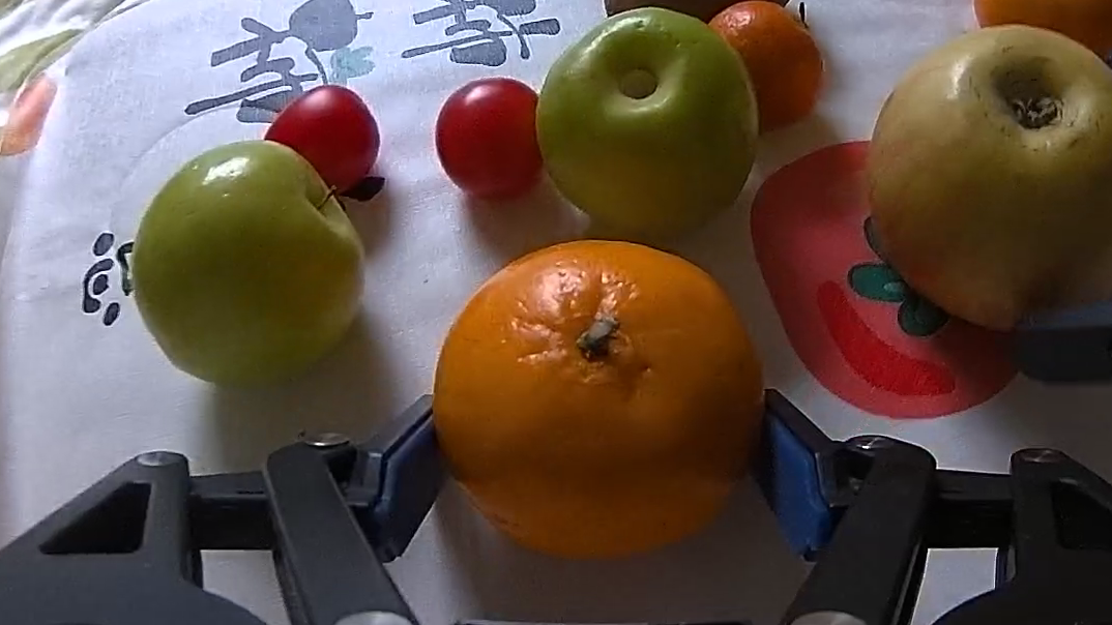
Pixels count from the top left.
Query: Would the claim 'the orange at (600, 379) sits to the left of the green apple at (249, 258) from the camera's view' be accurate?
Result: no
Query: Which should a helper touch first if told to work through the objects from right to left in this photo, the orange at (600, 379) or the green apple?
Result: the orange
